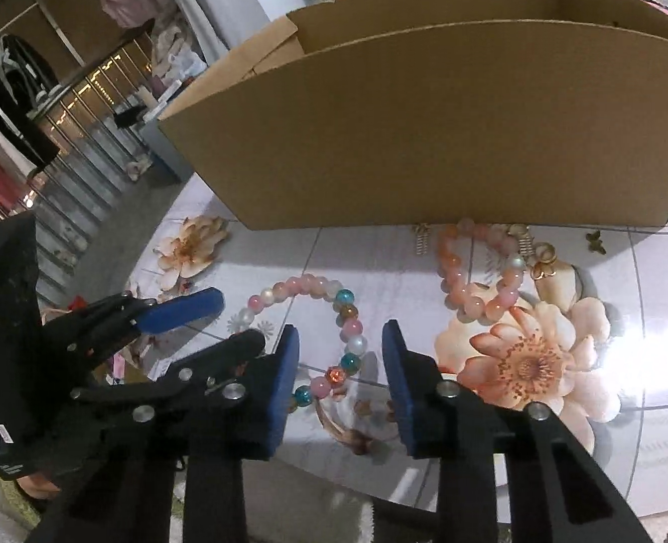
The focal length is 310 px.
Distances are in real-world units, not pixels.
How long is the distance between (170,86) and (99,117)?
1.093 metres

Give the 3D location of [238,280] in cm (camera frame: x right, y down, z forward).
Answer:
(-6.5, 0.6, 20.3)

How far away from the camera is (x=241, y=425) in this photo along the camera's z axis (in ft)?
0.214

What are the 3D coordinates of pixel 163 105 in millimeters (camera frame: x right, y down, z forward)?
(-845, -802, 1189)

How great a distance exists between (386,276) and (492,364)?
7.1 centimetres

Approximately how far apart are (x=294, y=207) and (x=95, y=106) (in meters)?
2.655

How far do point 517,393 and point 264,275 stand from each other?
0.159 meters

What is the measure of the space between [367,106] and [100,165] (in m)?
2.599

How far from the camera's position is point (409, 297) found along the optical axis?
0.485ft

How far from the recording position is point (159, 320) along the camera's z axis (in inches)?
6.33

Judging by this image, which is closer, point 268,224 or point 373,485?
point 373,485

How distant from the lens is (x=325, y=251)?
18.5 cm

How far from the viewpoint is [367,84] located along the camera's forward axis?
10.6 cm

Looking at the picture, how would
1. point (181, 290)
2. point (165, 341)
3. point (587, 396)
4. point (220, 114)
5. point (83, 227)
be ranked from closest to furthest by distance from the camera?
point (587, 396), point (220, 114), point (165, 341), point (181, 290), point (83, 227)

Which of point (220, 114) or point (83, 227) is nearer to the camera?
point (220, 114)

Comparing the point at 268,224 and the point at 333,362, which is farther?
the point at 268,224

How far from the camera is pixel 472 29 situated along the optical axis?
7.2cm

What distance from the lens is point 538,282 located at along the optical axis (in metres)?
0.122

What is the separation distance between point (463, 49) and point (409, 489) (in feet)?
0.552

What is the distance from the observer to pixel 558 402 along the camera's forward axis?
0.091m

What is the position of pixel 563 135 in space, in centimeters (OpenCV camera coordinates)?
(9.8, -5.7, 9.5)

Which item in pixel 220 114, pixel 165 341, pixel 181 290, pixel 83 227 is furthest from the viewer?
pixel 83 227

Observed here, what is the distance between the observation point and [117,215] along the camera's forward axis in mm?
1772
